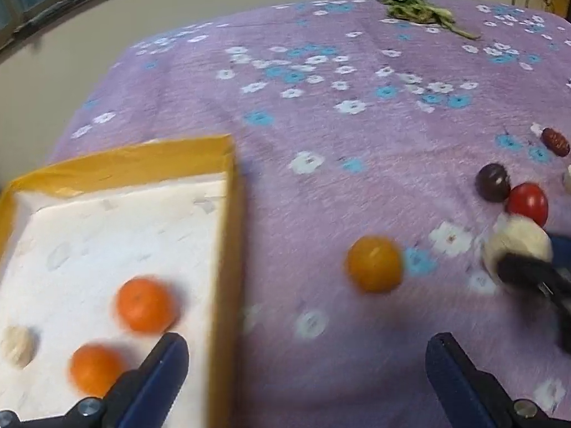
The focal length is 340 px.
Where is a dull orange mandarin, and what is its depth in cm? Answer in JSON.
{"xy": [373, 262], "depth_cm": 17.1}
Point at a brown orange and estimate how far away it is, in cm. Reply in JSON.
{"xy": [93, 370], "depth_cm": 14.3}
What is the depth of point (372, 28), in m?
0.395
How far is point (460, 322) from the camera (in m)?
0.170
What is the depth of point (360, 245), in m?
0.178
